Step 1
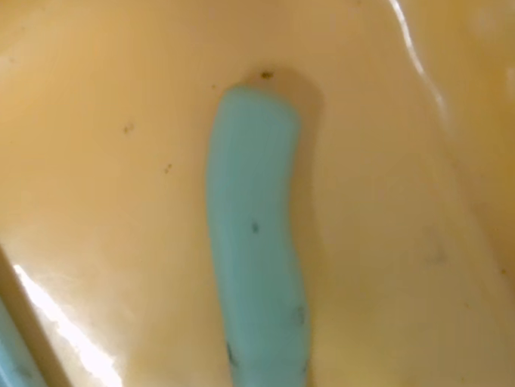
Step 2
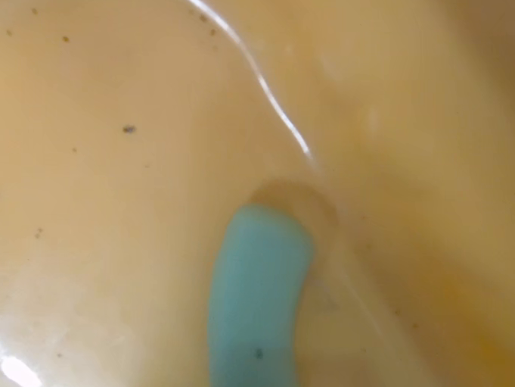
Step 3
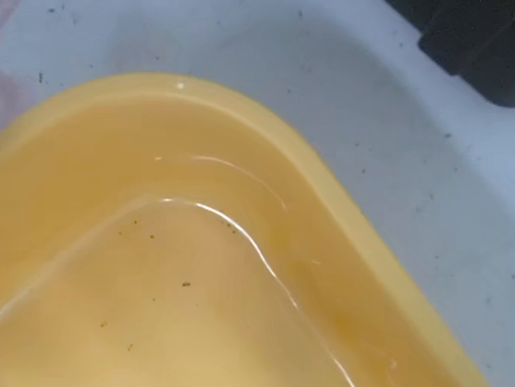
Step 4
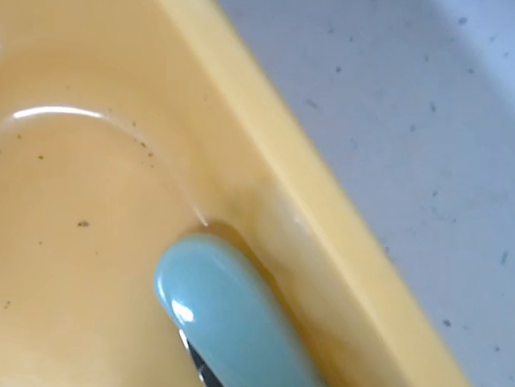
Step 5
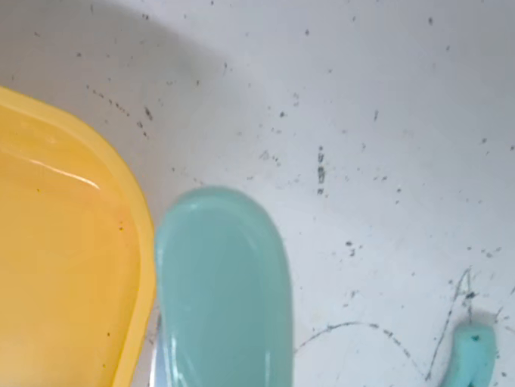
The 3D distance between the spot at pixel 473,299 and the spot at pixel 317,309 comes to 7.1 cm.
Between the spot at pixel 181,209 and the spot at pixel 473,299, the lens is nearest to the spot at pixel 181,209.
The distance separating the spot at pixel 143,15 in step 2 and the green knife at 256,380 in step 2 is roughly 7.1 cm.
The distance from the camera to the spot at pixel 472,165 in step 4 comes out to 12.9 cm.
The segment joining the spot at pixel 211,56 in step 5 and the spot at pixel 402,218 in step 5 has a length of 10.9 cm.
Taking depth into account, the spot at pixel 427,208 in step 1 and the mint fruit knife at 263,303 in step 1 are 4.1 cm apart.
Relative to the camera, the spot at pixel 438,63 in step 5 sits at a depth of 24.2 cm.
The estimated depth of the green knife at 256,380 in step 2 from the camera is 10.4 cm.
